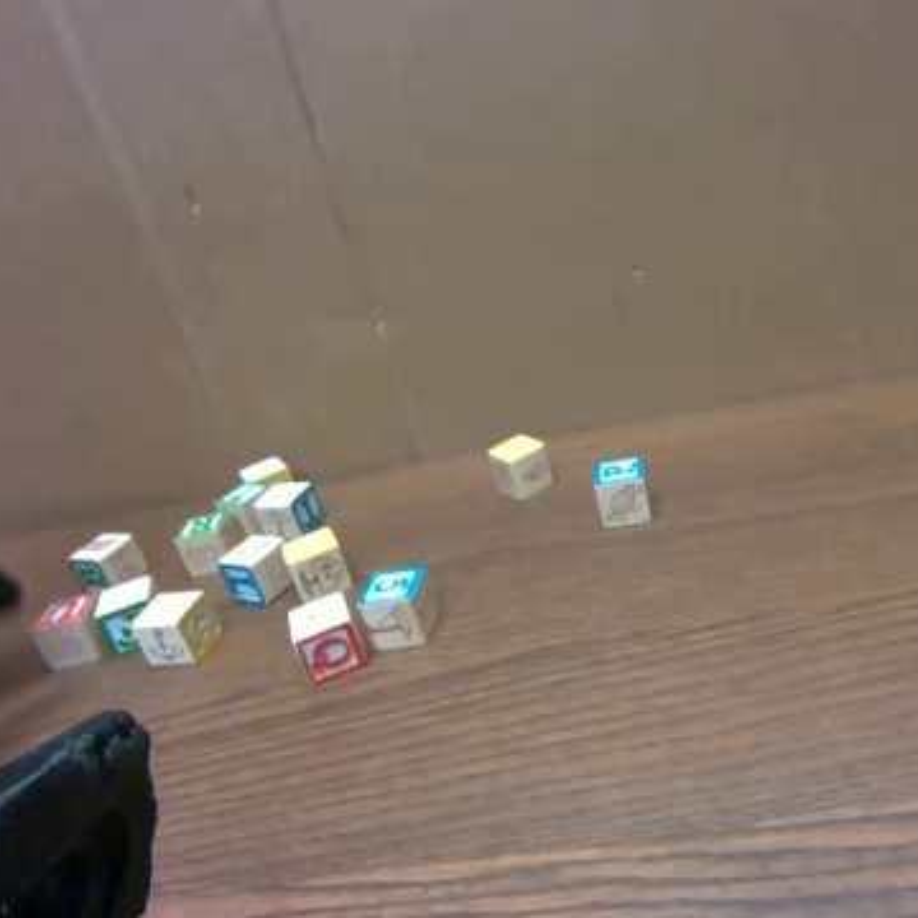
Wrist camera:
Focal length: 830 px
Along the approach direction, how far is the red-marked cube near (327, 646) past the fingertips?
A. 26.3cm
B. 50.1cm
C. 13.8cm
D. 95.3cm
A
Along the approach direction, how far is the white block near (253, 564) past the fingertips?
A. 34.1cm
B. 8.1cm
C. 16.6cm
A
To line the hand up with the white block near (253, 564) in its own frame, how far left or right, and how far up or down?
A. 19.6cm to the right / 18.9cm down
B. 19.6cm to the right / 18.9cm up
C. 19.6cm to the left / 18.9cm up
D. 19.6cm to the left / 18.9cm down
D
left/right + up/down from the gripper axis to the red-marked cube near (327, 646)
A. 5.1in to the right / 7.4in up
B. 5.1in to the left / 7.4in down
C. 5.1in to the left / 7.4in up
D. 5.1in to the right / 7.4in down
B
